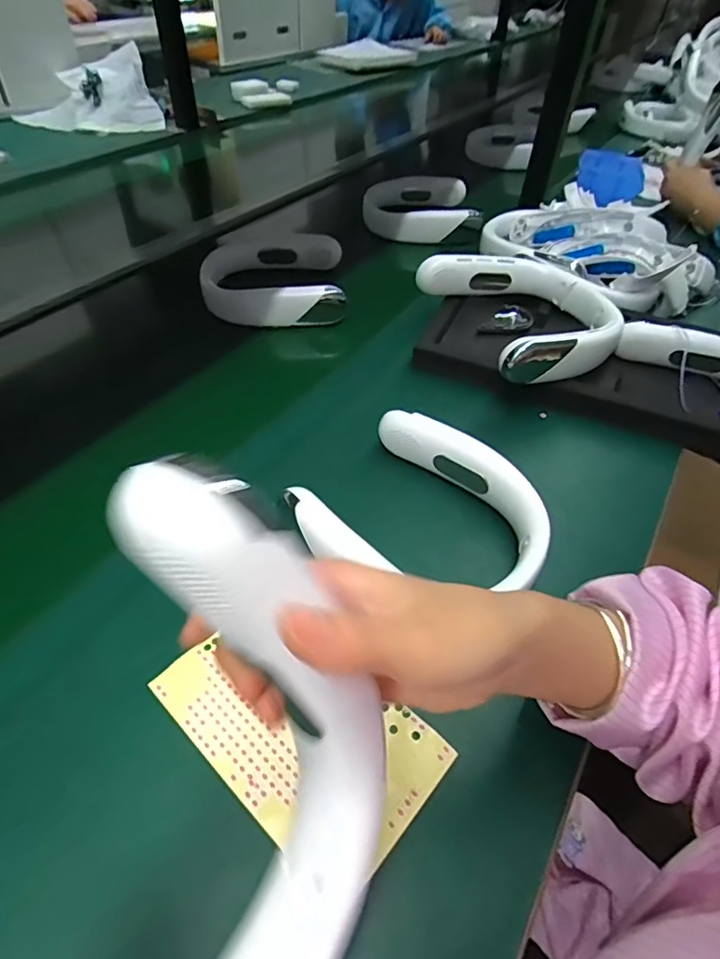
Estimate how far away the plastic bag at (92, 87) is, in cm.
126.7
